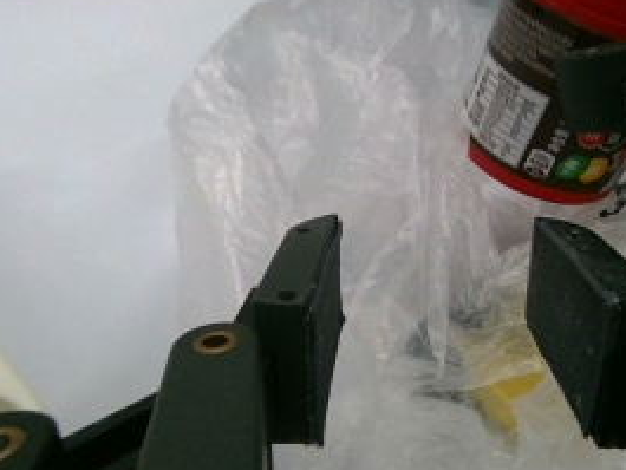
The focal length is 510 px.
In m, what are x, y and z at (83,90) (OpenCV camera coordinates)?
(-0.114, -0.073, 0.279)

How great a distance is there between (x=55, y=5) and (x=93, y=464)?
348 mm

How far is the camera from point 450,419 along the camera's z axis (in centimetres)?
15.4

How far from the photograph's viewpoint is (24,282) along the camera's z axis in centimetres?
19.3

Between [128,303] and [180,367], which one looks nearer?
[180,367]

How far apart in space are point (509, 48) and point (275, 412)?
0.423 ft

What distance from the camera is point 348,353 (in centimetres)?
16.8

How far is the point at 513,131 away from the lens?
0.158m

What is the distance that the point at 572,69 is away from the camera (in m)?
0.130

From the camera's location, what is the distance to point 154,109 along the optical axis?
0.271 metres

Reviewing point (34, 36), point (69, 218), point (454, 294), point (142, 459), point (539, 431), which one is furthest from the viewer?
point (34, 36)

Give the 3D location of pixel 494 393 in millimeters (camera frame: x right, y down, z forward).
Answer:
(59, 51, 157)

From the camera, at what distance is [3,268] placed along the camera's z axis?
198 mm

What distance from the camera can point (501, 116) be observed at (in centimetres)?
16.0

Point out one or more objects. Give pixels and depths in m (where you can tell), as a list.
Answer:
- red-lidded candy jar (558,98): 0.145 m
- clear plastic bag (357,145)

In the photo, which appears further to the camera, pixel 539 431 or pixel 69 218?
pixel 69 218

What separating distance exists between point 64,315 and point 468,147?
0.150 m

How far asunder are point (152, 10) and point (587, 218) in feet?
0.979
